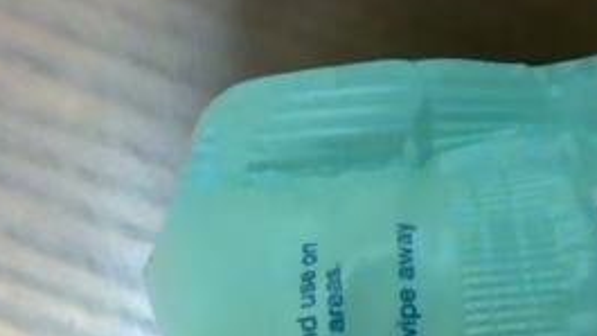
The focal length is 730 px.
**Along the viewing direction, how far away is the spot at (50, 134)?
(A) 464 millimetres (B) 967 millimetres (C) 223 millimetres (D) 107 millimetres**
(D) 107 millimetres

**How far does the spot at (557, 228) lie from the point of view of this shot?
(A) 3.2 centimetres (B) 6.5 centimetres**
(B) 6.5 centimetres

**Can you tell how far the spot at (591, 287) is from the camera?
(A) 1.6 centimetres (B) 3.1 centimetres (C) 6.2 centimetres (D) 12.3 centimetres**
(C) 6.2 centimetres

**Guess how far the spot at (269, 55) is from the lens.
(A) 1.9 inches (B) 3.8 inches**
(B) 3.8 inches

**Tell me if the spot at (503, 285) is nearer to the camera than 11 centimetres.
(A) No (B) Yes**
(B) Yes

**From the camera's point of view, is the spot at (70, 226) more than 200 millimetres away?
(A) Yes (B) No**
(B) No

